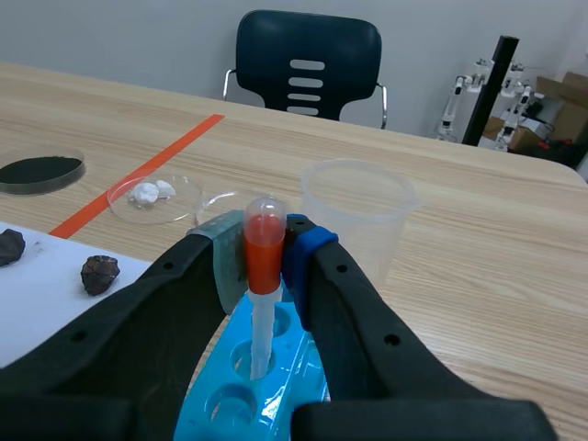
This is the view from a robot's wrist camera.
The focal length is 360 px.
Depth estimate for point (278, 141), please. ~19.9 inches
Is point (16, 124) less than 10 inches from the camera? no
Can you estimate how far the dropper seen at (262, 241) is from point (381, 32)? ~61.7 inches
